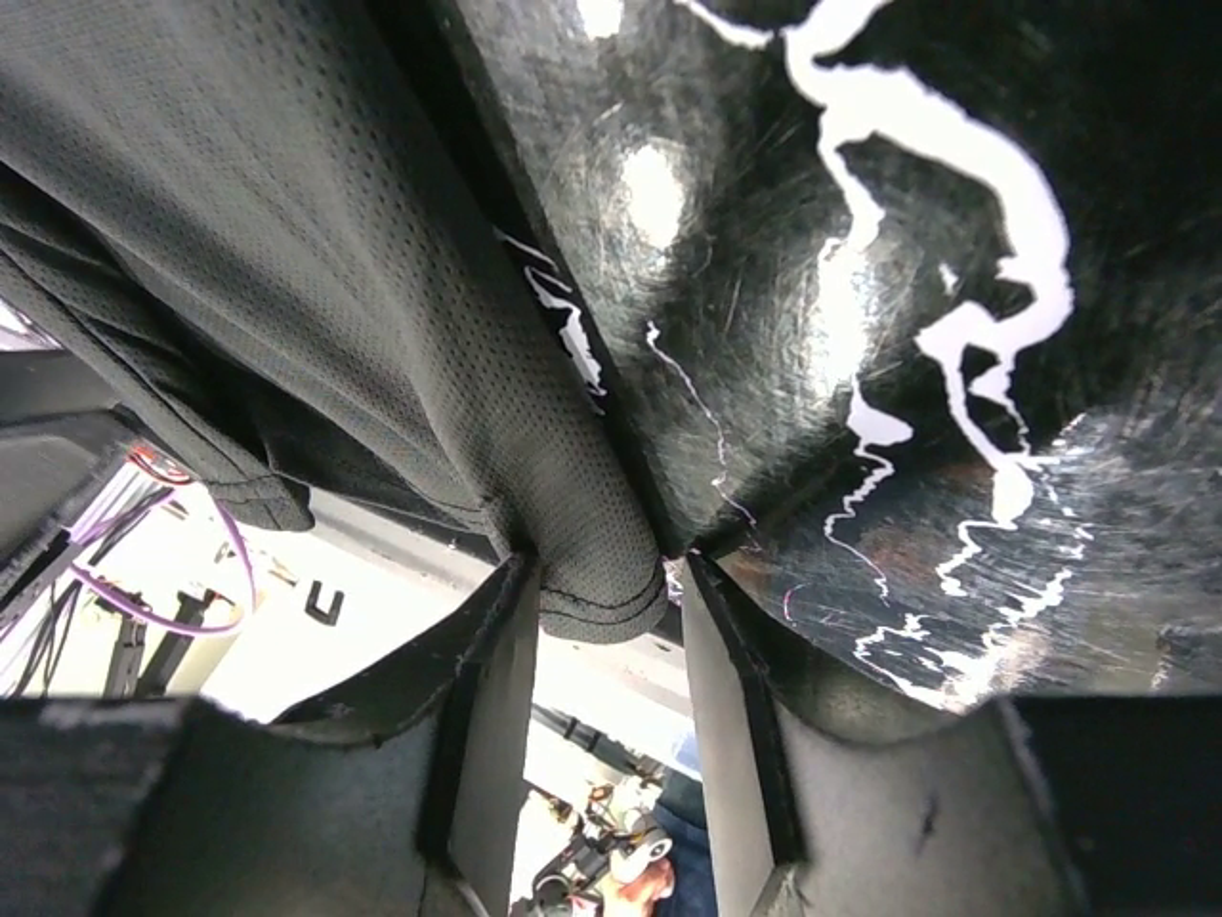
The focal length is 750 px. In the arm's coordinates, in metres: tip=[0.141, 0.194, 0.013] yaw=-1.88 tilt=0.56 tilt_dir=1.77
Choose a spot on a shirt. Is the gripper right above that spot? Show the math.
Shirt: at (289, 232)
Going straight down, the gripper lands at: (609, 564)
Gap right in the picture ≈ -0.054 m
Gap up in the picture ≈ 0.063 m
Picture right, in the arm's axes = (cos(yaw), sin(yaw)) = (cos(-1.88), sin(-1.88)) = (-0.304, -0.953)
Picture up, in the arm's axes = (-sin(yaw), cos(yaw)) = (0.953, -0.304)
Move = gap right * picture right + gap up * picture up = -0.054 * (-0.304, -0.953) + 0.063 * (0.953, -0.304) = (0.076, 0.032) m
New position = tip + move = (0.141, 0.194) + (0.076, 0.032) = (0.217, 0.226) m
Length of the move = sqrt(0.076^2 + 0.032^2) = 0.082 m
Lined up (within 0.02 m)? 0.082 >= 0.02, so no
